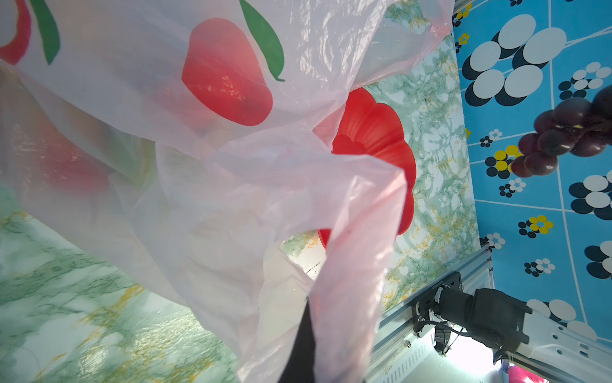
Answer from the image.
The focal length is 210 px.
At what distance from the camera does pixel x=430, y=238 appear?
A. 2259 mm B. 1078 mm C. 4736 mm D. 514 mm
D
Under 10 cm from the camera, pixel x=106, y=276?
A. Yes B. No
B
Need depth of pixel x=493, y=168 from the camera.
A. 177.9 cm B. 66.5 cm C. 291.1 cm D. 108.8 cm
B
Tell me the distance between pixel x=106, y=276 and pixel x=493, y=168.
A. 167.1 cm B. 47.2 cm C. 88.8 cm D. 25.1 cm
C
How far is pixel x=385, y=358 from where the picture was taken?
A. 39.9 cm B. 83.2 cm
A
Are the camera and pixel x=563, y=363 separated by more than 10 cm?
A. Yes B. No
A
